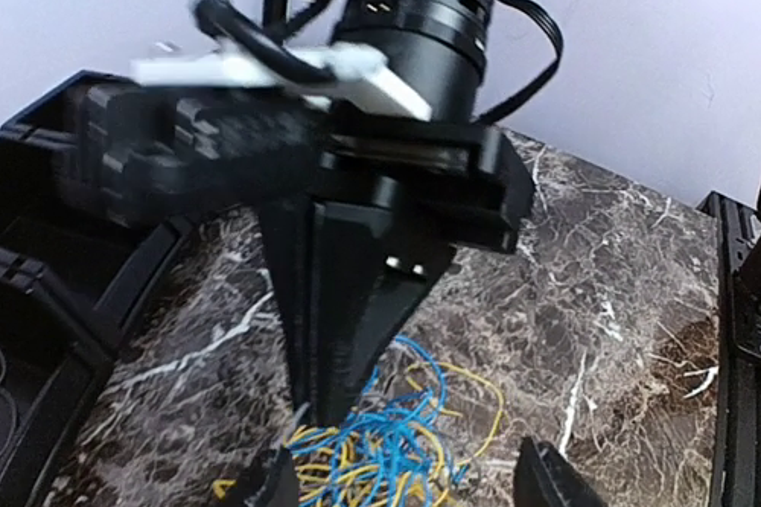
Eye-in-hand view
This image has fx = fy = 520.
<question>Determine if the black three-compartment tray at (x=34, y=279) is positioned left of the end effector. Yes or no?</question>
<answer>Yes</answer>
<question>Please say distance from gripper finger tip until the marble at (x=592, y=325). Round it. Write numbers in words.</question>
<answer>Thirty-three centimetres</answer>
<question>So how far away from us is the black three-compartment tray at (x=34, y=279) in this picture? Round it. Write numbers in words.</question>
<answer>Twenty-two centimetres</answer>
